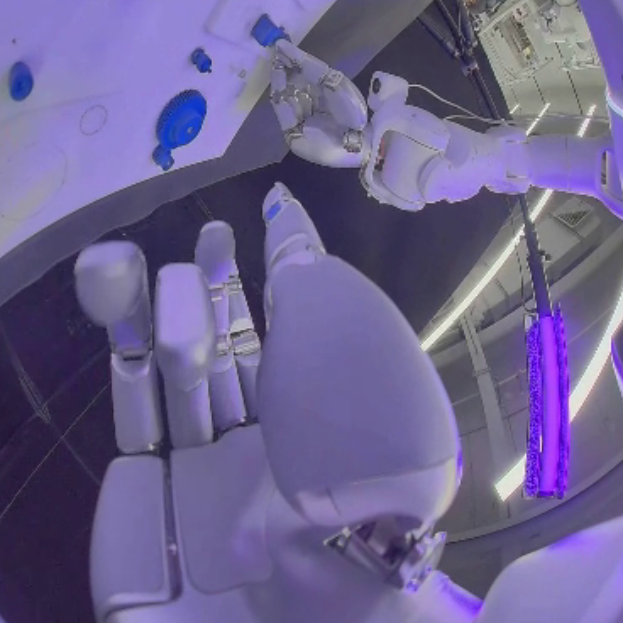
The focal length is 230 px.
Comparing the point at (254, 139) and the point at (237, 110), the smaller distance from the camera belongs to the point at (237, 110).
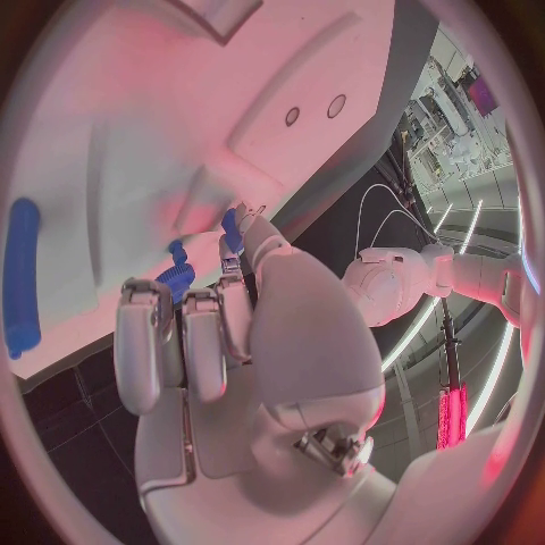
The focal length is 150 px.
Comparing the point at (210, 150) and the point at (368, 130), the smaller distance from the camera belongs to the point at (210, 150).
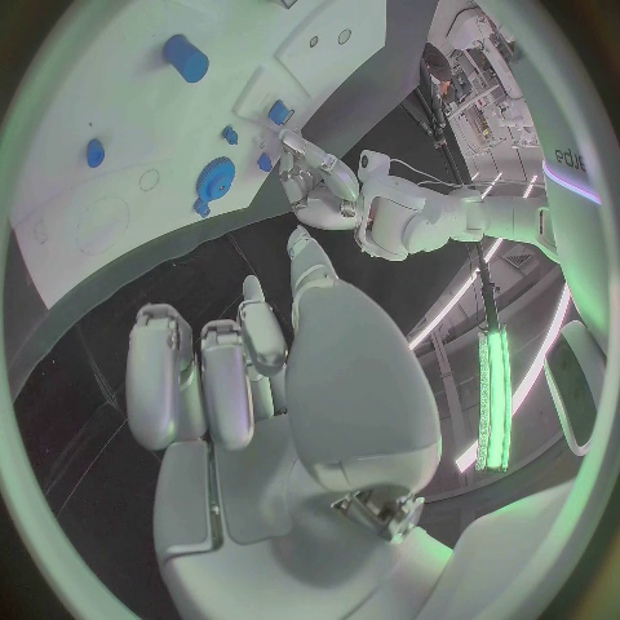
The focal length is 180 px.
Comparing the point at (410, 314) and the point at (158, 211), the smaller distance from the camera belongs to the point at (158, 211).
